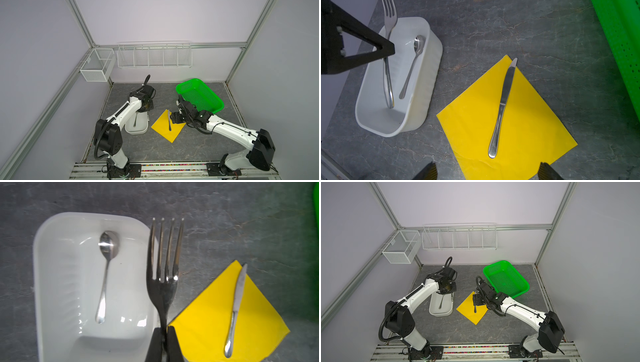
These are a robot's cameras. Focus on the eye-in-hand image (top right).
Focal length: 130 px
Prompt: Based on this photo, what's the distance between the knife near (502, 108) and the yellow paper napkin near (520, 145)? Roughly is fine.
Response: 69 millimeters

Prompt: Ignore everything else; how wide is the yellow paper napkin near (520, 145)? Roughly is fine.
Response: 201 millimeters

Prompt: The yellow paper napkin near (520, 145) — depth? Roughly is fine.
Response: 234 millimeters

